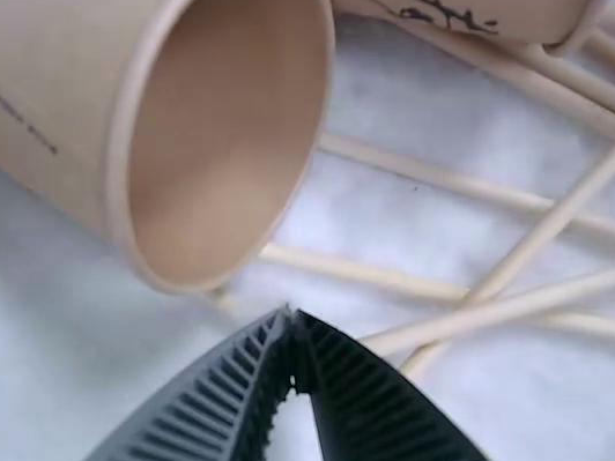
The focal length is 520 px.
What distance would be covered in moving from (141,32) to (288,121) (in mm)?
66

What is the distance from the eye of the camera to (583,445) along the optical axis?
0.126 m

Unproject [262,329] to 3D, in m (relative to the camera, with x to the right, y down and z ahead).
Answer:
(-0.010, 0.023, 0.119)

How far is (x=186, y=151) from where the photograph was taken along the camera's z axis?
0.469 feet

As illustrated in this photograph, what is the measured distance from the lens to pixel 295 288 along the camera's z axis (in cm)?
14.0

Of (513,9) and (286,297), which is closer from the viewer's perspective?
(513,9)

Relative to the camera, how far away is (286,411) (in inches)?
5.29

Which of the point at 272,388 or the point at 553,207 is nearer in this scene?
the point at 272,388

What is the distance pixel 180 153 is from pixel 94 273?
1.62 inches

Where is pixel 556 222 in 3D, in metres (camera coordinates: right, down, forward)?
(0.065, -0.002, 0.136)

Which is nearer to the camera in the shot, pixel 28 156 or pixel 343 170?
pixel 28 156

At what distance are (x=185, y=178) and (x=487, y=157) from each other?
82mm

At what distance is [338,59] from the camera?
0.150 meters

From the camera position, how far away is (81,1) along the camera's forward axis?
0.079 m

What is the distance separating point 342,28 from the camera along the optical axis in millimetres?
152

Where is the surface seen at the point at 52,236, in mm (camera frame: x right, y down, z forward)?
(-72, 2, 149)

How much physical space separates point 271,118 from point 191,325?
0.059 metres

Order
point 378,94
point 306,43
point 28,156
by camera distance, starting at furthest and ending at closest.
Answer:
point 378,94 > point 306,43 > point 28,156

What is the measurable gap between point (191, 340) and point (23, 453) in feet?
0.173

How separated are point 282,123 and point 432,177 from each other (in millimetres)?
43

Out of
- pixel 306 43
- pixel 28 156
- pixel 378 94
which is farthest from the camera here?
pixel 378 94

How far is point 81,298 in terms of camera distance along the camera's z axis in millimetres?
145

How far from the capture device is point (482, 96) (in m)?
0.144
